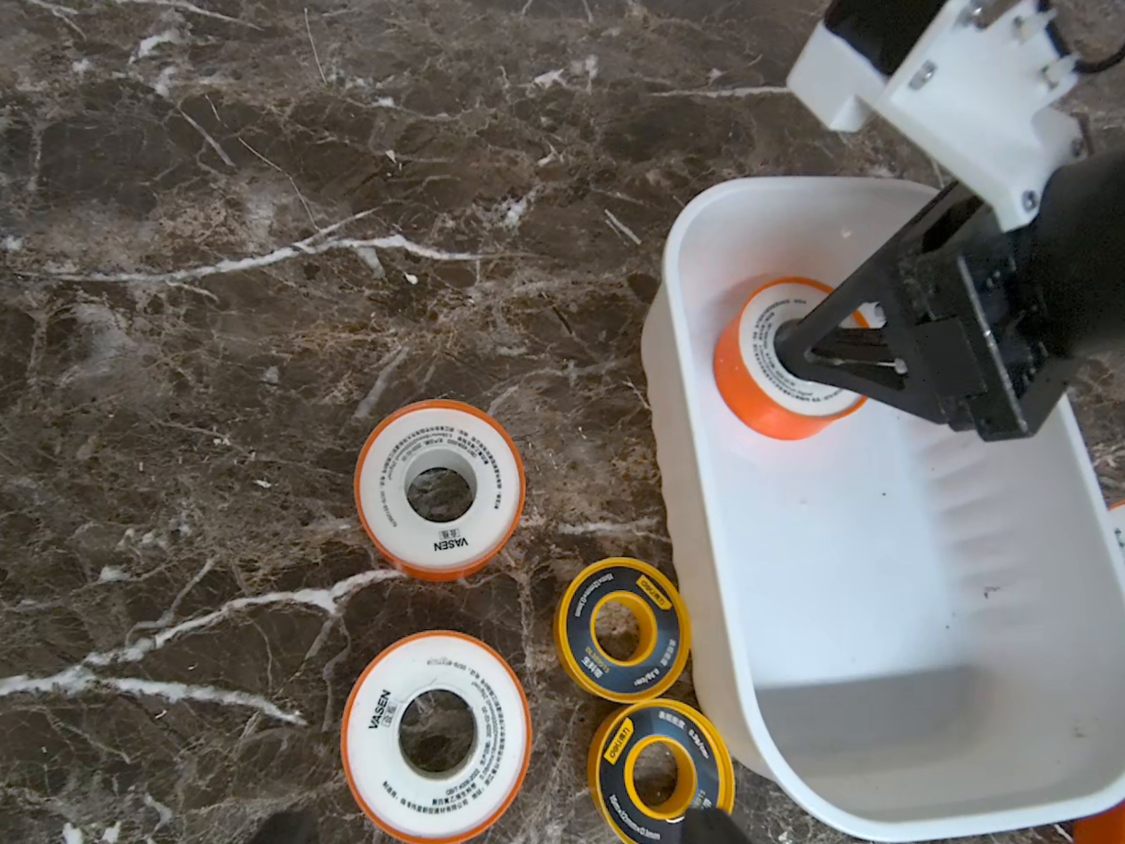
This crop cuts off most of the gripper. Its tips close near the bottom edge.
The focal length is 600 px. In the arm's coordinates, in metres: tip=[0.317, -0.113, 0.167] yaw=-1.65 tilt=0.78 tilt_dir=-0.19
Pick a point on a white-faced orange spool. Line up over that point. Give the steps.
White-faced orange spool: pixel (437, 736)
Where the gripper would land: (455, 759)
Gap right in the picture ≈ -0.007 m
Gap up in the picture ≈ 0.007 m
Picture right, in the arm's axes = (cos(yaw), sin(yaw)) = (cos(-1.65), sin(-1.65)) = (-0.079, -0.997)
Picture up, in the arm's axes = (-sin(yaw), cos(yaw)) = (0.997, -0.079)
Move = gap right × picture right + gap up × picture up = -0.007 × (-0.079, -0.997) + 0.007 × (0.997, -0.079) = (0.008, 0.006) m
Goal = tip + move = (0.317, -0.113) + (0.008, 0.006) = (0.325, -0.107) m
Length of the move = √(0.008² + 0.006²) = 0.010 m
Lined up already (within 0.02 m)? 0.010 < 0.02, so yes
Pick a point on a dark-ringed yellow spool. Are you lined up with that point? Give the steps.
Dark-ringed yellow spool: pixel (661, 781)
Where the gripper would land: (455, 759)
Gap right in the picture ≈ 0.087 m
Gap up in the picture ≈ -0.010 m
Picture right, in the arm's axes = (cos(yaw), sin(yaw)) = (cos(-1.65), sin(-1.65)) = (-0.079, -0.997)
Picture up, in the arm's axes = (-sin(yaw), cos(yaw)) = (0.997, -0.079)
Move = gap right × picture right + gap up × picture up = 0.087 × (-0.079, -0.997) + (-0.010) × (0.997, -0.079) = (-0.017, -0.086) m
Goal = tip + move = (0.317, -0.113) + (-0.017, -0.086) = (0.300, -0.199) m
Length of the move = √((-0.017)² + (-0.086)²) = 0.088 m
Lined up (within 0.02 m)? 0.088 ≥ 0.02, so no
